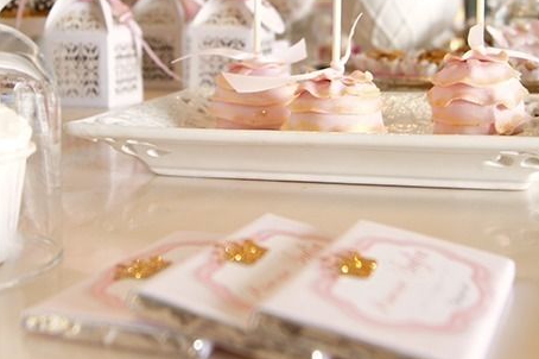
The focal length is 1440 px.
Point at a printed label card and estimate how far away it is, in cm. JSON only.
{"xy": [113, 308], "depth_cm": 47.9}
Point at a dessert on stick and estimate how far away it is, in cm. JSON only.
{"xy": [479, 79], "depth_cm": 68.7}
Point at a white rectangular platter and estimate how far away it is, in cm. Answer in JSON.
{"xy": [352, 157], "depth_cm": 66.5}
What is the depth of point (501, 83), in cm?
68.8
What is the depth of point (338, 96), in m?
0.68
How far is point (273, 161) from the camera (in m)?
0.68
